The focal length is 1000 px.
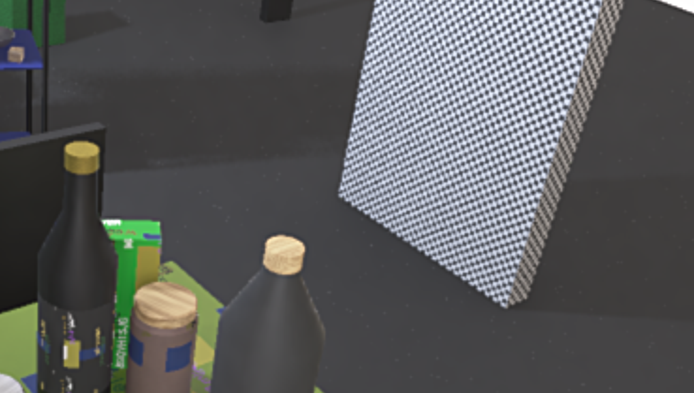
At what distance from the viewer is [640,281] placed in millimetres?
2747

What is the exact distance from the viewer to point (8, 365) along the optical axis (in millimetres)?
1051

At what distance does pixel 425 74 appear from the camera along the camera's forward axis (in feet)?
8.321

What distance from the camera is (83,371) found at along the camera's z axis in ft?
3.124
